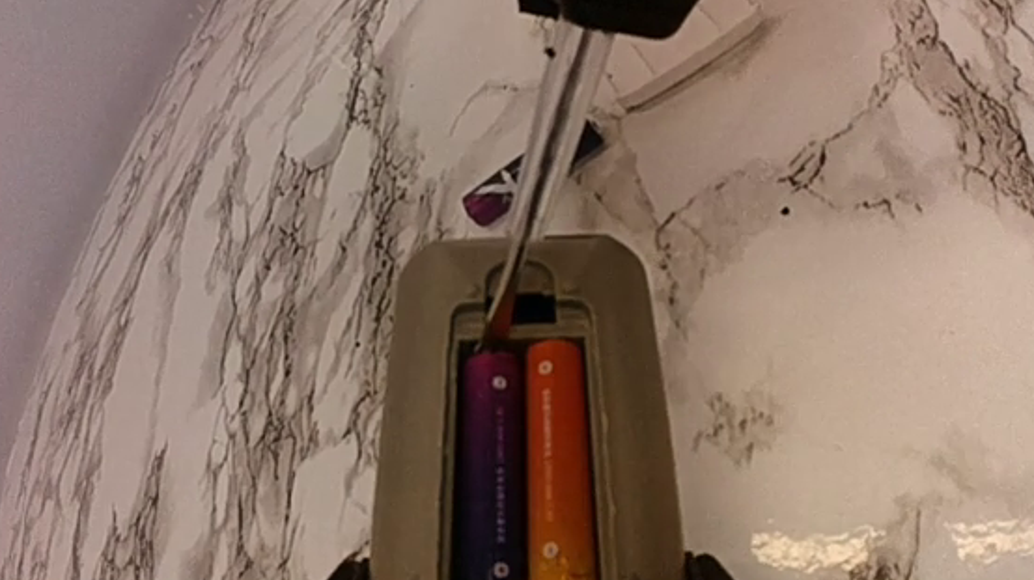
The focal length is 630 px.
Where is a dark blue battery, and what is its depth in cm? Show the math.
Pixel: (491, 422)
Endpoints: (456, 481), (523, 481)
Apparent span = 523 - 456 = 67 px
Real span ≈ 1.0 cm
Depth = focal length · real span / apparent span = 630 · 1.0 / 67 = 9.4 cm
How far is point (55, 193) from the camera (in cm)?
49.2
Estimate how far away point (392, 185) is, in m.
0.221
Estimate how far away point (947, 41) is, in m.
0.124
